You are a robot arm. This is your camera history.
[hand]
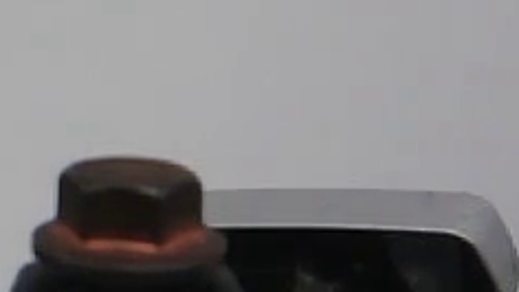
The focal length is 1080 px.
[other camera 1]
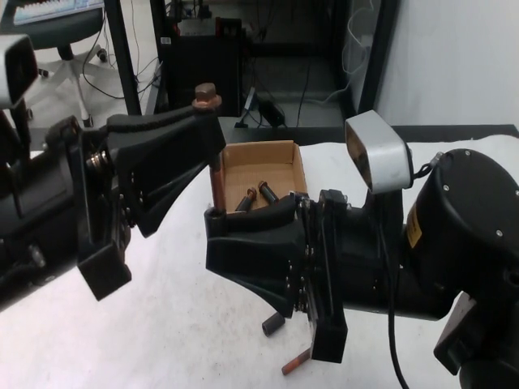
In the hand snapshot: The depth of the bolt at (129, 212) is 0.106 metres.
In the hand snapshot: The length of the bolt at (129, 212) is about 0.015 metres.
